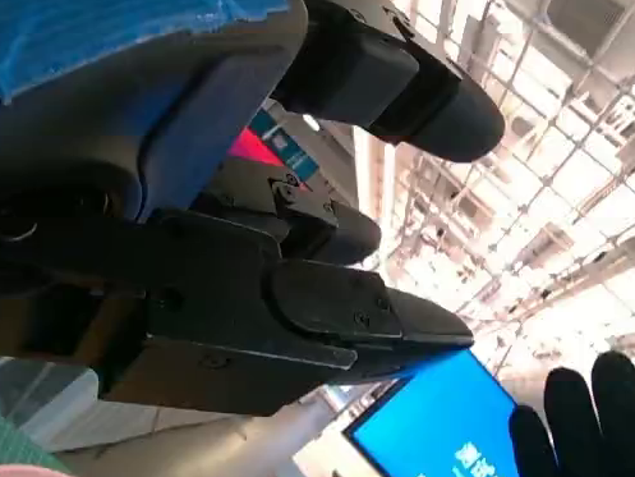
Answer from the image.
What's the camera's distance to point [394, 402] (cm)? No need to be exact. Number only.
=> 107
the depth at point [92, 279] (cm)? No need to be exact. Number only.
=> 6
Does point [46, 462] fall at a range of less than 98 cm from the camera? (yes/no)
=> yes
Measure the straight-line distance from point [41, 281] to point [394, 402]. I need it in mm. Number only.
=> 1087
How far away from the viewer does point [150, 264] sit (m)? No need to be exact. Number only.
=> 0.07
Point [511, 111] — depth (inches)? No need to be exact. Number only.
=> 145
